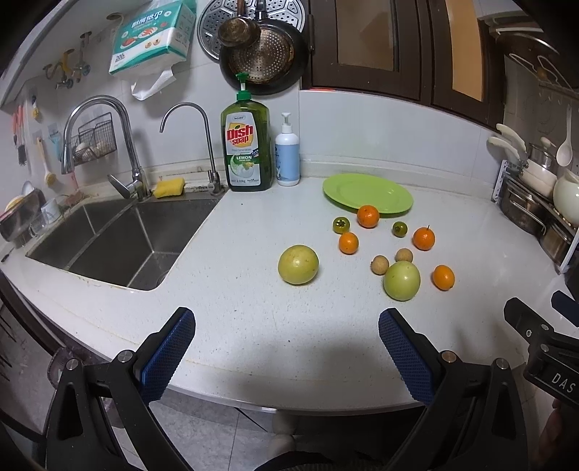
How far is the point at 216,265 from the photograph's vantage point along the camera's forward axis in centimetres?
32.2

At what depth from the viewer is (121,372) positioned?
0.05m

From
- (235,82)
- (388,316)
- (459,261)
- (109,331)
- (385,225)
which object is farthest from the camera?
(235,82)

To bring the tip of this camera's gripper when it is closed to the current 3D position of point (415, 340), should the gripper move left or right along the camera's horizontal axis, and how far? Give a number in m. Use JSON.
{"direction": "right", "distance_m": 0.053}

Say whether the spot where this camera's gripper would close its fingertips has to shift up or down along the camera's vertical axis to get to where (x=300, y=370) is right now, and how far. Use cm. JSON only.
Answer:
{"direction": "down", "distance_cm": 8.7}

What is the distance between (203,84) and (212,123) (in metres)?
0.13

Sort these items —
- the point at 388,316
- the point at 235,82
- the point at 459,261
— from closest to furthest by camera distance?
the point at 388,316, the point at 459,261, the point at 235,82

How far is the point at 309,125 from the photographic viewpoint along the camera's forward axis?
0.53 m

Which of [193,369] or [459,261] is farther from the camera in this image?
[459,261]

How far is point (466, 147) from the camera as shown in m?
0.48

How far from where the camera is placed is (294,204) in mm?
472

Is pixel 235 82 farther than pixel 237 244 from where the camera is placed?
Yes

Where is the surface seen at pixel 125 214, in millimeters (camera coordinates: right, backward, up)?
(-496, -545, 98)

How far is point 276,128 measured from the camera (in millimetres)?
547

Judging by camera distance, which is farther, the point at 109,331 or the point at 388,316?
the point at 109,331

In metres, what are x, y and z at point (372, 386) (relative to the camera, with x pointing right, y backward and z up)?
(0.083, -0.173, -0.136)

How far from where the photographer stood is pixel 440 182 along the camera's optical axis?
0.55 metres

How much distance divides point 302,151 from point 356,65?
330mm

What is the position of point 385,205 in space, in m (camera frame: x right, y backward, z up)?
(0.218, -0.455, 0.089)

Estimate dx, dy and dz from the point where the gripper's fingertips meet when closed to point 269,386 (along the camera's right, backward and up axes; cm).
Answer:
(-1.6, -5.0, -9.8)

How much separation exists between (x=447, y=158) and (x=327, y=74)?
1.444ft

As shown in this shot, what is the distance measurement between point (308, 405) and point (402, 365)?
132 mm

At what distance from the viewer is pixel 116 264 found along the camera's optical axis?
515 mm

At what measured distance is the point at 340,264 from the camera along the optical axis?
317 millimetres

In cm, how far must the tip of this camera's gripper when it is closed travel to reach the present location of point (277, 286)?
15.8

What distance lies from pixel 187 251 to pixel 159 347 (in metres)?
0.30

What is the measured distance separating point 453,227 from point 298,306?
1.328ft
